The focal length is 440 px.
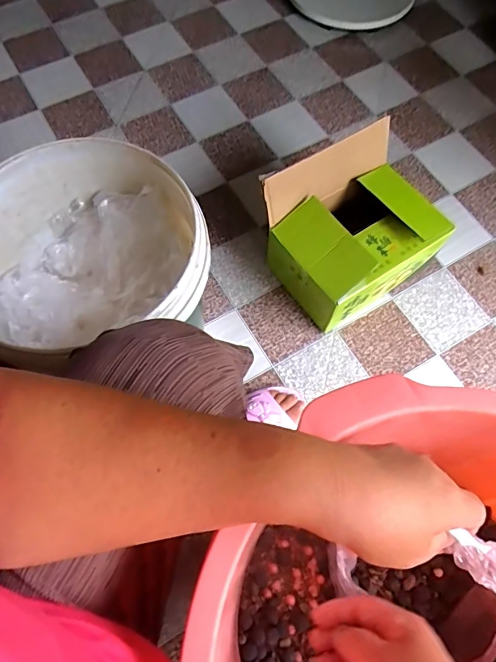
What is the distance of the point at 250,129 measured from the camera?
105.6cm

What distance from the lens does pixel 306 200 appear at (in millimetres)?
784

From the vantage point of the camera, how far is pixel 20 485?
24.0cm

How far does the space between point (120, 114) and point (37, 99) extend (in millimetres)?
187

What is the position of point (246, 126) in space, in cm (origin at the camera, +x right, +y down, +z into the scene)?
(-0.5, -48.8, 105.5)

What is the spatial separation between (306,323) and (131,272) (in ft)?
1.18

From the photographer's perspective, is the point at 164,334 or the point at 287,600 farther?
the point at 287,600

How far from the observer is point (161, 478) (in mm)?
246

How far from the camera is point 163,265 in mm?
653

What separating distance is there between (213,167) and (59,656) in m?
0.94

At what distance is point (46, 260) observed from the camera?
26.61 inches

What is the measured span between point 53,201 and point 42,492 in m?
0.51

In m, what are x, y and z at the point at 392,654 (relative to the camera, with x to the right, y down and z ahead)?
(0.099, 0.221, 0.302)

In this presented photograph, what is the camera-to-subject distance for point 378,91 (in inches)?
44.75

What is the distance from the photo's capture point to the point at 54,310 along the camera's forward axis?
0.58m

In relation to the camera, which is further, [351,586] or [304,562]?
[304,562]

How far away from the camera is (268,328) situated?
2.806ft

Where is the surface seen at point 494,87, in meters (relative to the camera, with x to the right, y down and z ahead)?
(0.615, -0.609, 1.105)

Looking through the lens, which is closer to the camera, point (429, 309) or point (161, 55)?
point (429, 309)

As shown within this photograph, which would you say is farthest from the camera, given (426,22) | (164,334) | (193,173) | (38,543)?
(426,22)

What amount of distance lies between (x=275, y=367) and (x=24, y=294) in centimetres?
43.7

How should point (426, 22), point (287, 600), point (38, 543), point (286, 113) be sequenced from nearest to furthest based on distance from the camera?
point (38, 543)
point (287, 600)
point (286, 113)
point (426, 22)

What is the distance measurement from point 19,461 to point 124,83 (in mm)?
1108
